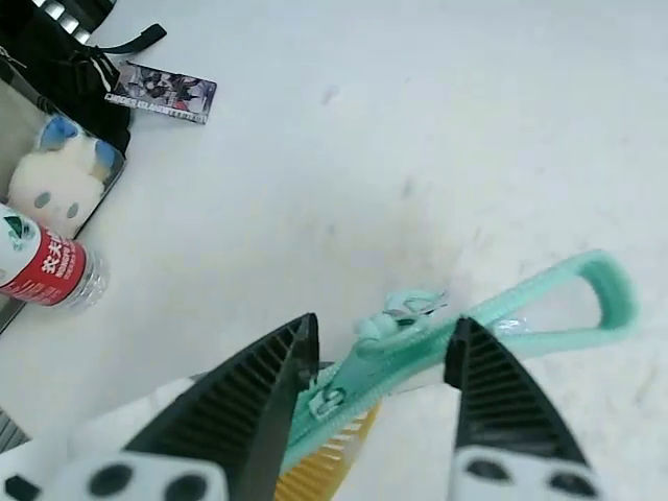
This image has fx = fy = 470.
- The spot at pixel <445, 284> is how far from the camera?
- About 13.7 inches
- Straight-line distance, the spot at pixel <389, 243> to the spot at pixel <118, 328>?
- About 10.0 inches
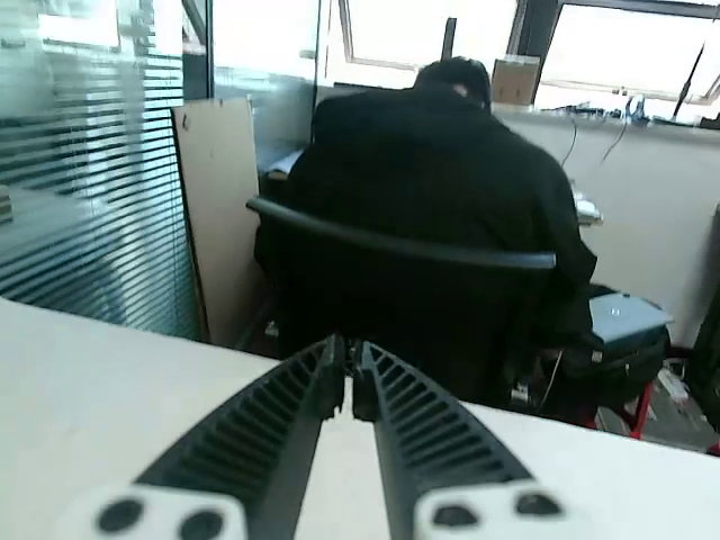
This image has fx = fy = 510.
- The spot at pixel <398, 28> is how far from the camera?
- About 83.9 inches
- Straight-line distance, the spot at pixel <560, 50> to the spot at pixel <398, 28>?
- About 26.3 inches
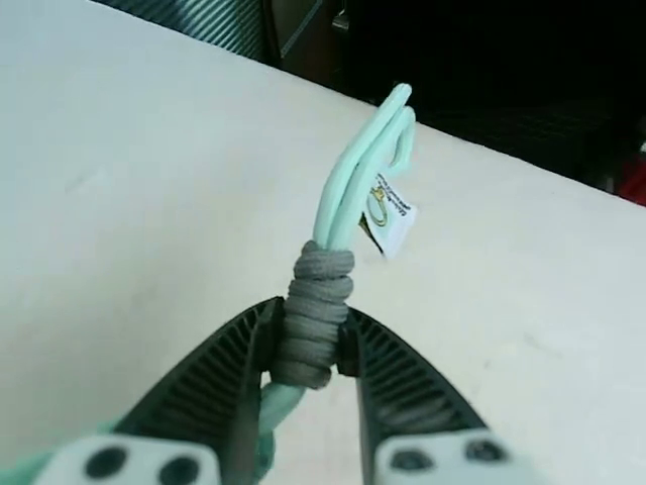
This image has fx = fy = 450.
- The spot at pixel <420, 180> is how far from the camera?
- About 15.8 inches
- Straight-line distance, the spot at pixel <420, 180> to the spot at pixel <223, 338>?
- About 12.5 inches
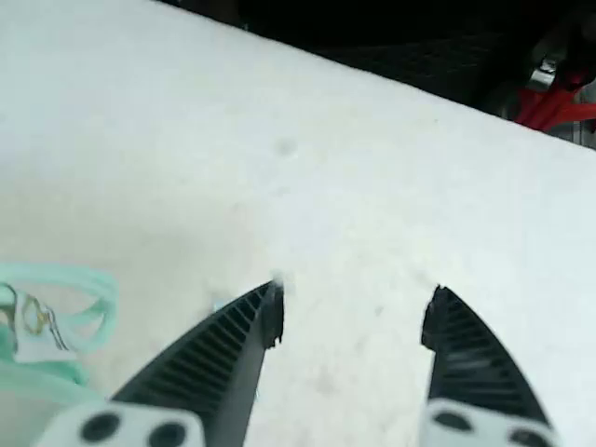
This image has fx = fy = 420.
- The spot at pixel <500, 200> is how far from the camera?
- About 13.0 inches
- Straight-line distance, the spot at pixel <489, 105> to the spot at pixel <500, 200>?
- About 11.7 inches
